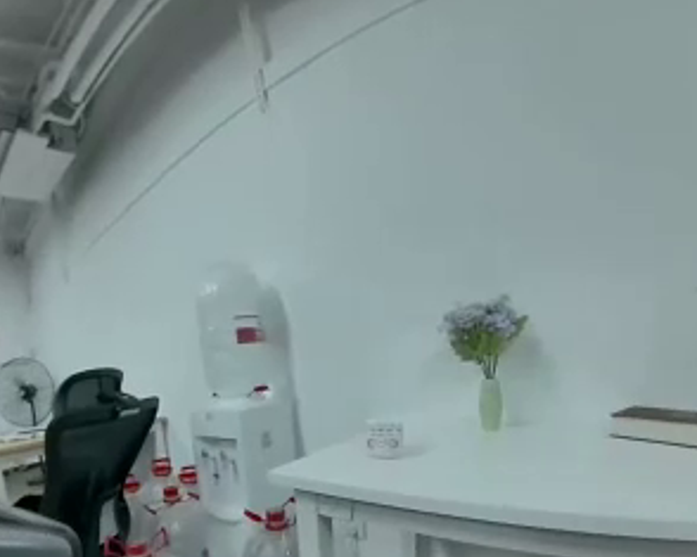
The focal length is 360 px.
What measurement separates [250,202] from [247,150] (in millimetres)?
271

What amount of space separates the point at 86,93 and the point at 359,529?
9.817 ft

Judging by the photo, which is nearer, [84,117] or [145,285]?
[145,285]

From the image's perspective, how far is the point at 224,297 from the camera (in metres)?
1.304

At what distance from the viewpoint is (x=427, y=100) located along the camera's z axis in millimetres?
1281

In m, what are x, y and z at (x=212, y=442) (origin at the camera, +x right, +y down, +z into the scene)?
(-0.488, 0.587, 1.149)

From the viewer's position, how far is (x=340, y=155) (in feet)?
4.705

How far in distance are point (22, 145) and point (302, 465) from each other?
3.387 meters

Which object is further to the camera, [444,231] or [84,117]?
[84,117]

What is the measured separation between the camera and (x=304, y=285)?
1432 mm

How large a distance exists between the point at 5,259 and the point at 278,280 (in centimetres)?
514.9

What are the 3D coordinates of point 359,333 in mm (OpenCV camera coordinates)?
(40, 186, 1275)

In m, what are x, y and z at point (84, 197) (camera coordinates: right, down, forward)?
(-2.380, -0.935, 2.915)

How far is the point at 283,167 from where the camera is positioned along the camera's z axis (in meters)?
1.583

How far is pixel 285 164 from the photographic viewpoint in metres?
1.577

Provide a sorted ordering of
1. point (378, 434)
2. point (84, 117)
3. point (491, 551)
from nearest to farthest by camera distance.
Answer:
point (378, 434) → point (491, 551) → point (84, 117)

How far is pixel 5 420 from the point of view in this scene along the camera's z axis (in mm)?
2711

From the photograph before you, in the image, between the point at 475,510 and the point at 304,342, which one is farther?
the point at 304,342

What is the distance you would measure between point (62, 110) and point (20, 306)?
11.593 ft

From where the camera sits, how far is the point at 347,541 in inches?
45.05

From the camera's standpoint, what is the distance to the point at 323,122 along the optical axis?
149.7 centimetres

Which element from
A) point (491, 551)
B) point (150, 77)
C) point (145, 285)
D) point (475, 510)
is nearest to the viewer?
point (475, 510)

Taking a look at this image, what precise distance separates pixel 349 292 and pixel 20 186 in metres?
3.534
